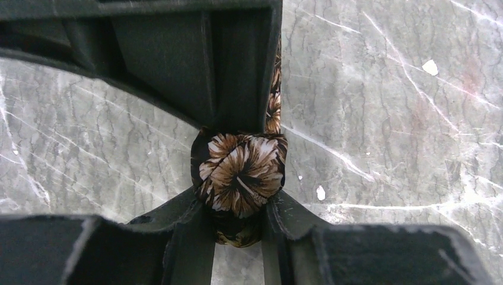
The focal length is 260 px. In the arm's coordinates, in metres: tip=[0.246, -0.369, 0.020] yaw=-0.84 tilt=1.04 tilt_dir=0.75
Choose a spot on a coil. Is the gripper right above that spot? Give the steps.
Coil: pixel (240, 172)
Spot straight below the gripper: (240, 174)
Gap right in the image ≈ 0.004 m
Gap up in the image ≈ -0.001 m
Image right, in the arm's axes = (cos(yaw), sin(yaw)) = (cos(-0.84), sin(-0.84)) = (0.667, -0.745)
Image up, in the arm's axes = (-sin(yaw), cos(yaw)) = (0.745, 0.667)
Move = gap right · image right + gap up · image up = 0.004 · (0.667, -0.745) + (-0.001) · (0.745, 0.667) = (0.002, -0.004) m
Goal = tip + move = (0.246, -0.369) + (0.002, -0.004) = (0.248, -0.373) m
Length of the move = √(0.002² + (-0.004)²) = 0.004 m
Lined up (within 0.02 m)? 0.004 < 0.02, so yes
